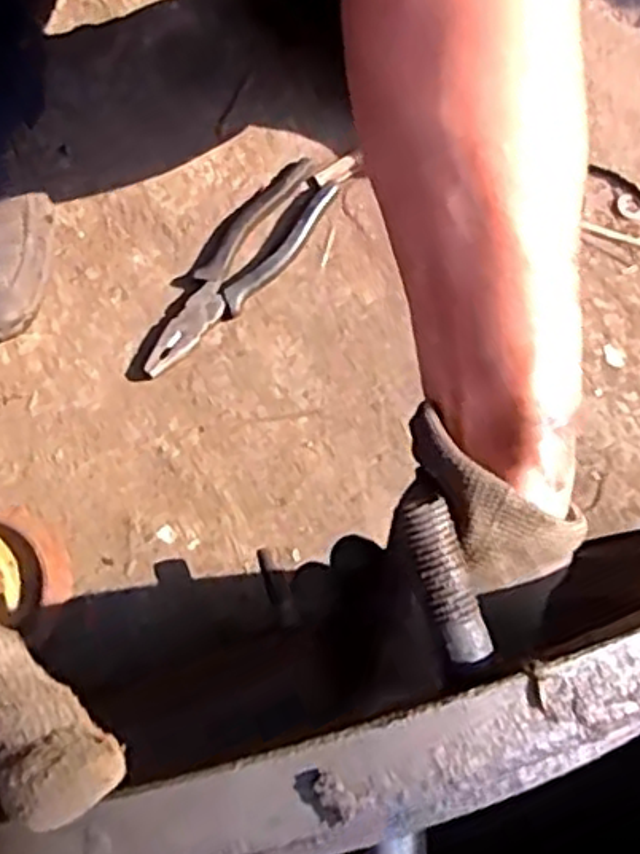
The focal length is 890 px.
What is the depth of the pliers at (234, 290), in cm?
67.2
